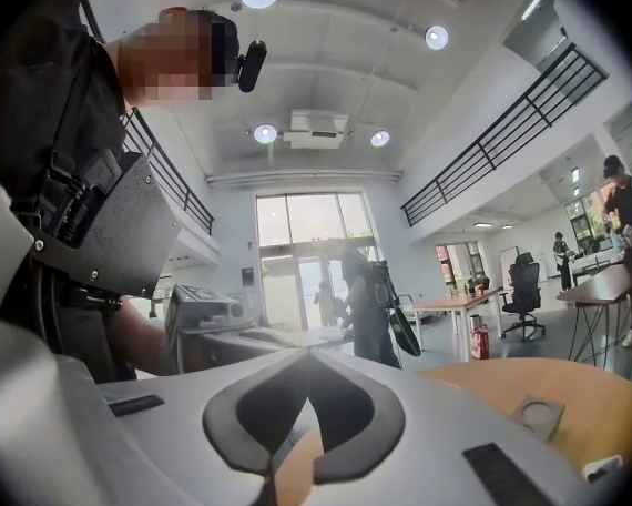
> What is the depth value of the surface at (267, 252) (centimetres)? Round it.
546
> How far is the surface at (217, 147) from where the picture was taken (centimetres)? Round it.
486
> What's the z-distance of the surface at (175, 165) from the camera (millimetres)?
3032
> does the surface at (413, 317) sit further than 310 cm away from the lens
Yes
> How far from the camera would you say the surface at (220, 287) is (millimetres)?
4525
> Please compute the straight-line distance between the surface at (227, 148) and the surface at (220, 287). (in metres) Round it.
4.86
